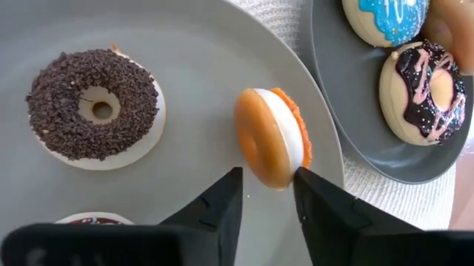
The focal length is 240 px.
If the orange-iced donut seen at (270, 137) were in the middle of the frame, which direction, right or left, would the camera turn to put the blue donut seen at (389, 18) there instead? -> right
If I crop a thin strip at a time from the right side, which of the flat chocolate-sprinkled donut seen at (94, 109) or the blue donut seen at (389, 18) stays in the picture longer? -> the flat chocolate-sprinkled donut
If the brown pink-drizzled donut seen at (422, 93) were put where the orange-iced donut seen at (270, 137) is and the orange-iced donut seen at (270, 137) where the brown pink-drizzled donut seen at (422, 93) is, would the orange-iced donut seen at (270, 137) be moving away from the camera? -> yes
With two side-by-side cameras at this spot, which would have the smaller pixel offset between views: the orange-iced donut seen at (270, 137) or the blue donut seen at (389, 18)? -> the blue donut
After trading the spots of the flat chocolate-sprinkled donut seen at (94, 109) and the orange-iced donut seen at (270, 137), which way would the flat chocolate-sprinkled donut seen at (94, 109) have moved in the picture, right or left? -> right
